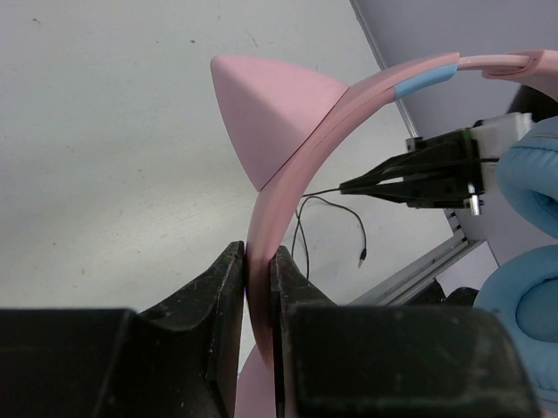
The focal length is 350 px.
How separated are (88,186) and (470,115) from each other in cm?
68.9

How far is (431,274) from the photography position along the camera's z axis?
0.671 metres

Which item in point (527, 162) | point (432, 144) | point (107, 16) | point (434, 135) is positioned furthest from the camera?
point (434, 135)

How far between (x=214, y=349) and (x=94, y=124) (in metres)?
0.459

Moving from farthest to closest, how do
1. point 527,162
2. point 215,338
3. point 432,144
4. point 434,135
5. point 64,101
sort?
point 434,135 > point 64,101 > point 432,144 > point 527,162 > point 215,338

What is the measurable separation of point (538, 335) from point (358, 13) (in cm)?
76.9

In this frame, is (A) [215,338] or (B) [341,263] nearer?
(A) [215,338]

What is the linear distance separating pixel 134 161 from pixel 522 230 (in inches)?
28.53

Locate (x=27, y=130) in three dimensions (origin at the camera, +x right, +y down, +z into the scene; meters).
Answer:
(-0.302, -0.094, 0.411)

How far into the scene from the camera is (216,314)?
0.079 m

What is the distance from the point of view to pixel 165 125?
1.620 feet

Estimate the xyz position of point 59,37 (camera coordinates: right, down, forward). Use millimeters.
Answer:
(-289, -226, 452)

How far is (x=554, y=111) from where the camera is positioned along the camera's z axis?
0.304m

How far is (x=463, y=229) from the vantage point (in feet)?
2.542

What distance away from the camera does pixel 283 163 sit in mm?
122

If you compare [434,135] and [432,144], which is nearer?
[432,144]

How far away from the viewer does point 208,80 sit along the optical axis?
21.33 inches

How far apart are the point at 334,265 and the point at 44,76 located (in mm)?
486

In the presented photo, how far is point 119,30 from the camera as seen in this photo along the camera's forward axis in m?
0.492

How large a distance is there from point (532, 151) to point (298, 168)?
10.0cm

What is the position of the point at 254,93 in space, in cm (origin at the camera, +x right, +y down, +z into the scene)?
(-0.8, -4.0, 12.1)

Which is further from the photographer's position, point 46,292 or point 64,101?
point 64,101

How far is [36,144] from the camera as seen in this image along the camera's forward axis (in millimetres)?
413
